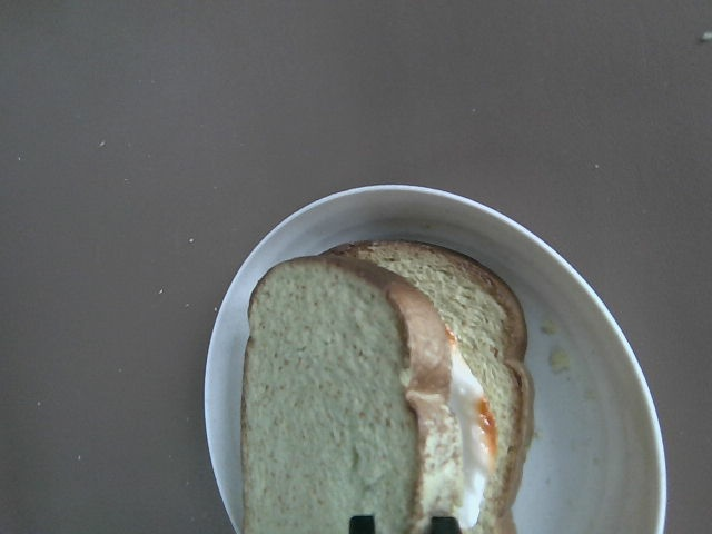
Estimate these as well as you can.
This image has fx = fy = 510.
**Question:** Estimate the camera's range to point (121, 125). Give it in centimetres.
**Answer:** It's about 33.8 centimetres away.

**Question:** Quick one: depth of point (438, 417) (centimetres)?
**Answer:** 15.0 centimetres, roughly.

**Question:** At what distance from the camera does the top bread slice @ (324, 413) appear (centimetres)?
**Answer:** 17.5 centimetres.

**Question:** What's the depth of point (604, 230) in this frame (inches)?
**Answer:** Roughly 7.5 inches.

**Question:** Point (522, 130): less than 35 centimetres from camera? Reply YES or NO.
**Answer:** YES

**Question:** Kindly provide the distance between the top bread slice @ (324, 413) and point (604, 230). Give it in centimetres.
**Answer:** Best guess: 12.1 centimetres.

